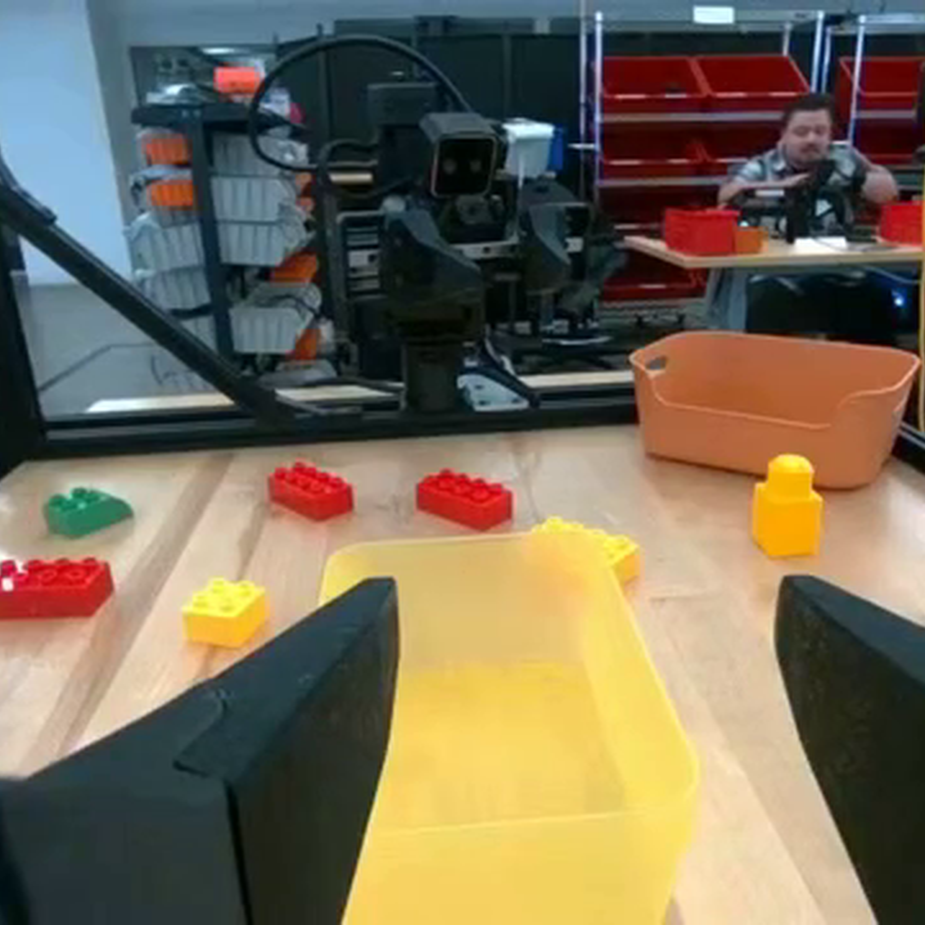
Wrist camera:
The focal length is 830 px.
If the red block at 42,589 tows the yellow block at 224,615 behind it, which way is the pair heading in the image, left or right? Answer in JSON.
Answer: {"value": "left"}
After spinning the image half a turn, is the yellow block at 224,615 on the right-hand side? Answer in JSON.
Answer: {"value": "yes"}
